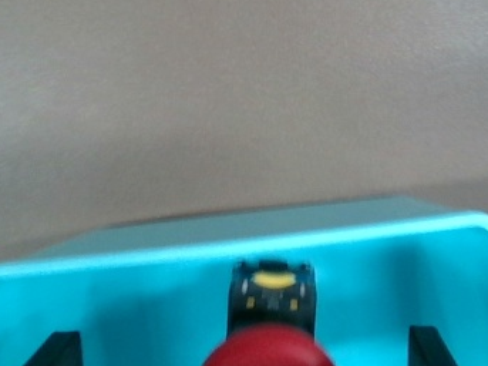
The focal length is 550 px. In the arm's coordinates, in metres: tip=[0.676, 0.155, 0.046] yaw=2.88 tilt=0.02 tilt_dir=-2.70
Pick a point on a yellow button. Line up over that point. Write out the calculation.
Yellow button: pixel (268, 279)
Going straight down, the gripper lands at: (248, 341)
Gap right in the image ≈ 0.007 m
Gap up in the image ≈ 0.020 m
Image right, in the arm's axes = (cos(yaw), sin(yaw)) = (cos(2.88), sin(2.88)) = (-0.966, 0.259)
Image up, in the arm's axes = (-sin(yaw), cos(yaw)) = (-0.259, -0.966)
Move = gap right × image right + gap up × image up = 0.007 × (-0.966, 0.259) + 0.020 × (-0.259, -0.966) = (-0.012, -0.018) m
Goal = tip + move = (0.676, 0.155) + (-0.012, -0.018) = (0.664, 0.137) m
Distance to move = √((-0.012)² + (-0.018)²) = 0.022 m
Lined up already (within 0.02 m)? 0.022 ≥ 0.02, so no
